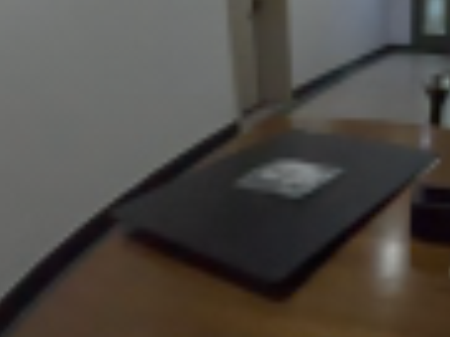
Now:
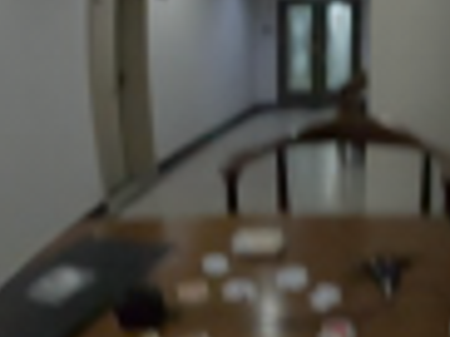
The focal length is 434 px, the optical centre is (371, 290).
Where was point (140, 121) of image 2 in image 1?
[277, 48]
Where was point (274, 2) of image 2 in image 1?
out of view
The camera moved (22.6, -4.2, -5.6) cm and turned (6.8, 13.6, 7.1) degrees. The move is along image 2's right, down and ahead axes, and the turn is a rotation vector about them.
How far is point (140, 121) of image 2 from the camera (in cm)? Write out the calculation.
Same point in image 1: (277, 48)
Lens distortion: too large to triangulate
Estimated depth ≈ 318.2 cm
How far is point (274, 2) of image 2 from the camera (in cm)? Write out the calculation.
Same point in image 1: out of view, so can't triangulate
Estimated depth ≈ 553.9 cm
